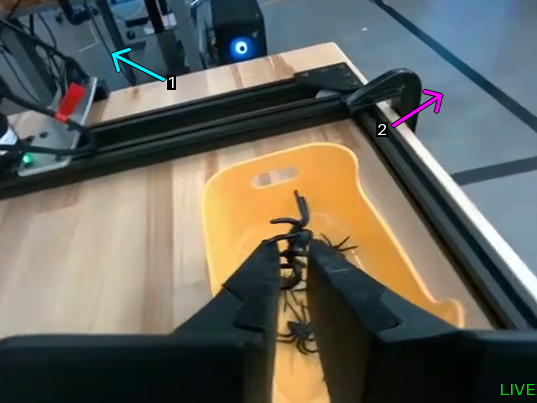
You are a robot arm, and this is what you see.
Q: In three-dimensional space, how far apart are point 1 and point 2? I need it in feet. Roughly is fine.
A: 6
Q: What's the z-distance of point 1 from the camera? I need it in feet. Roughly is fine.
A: 8
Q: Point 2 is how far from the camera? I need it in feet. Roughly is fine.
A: 6
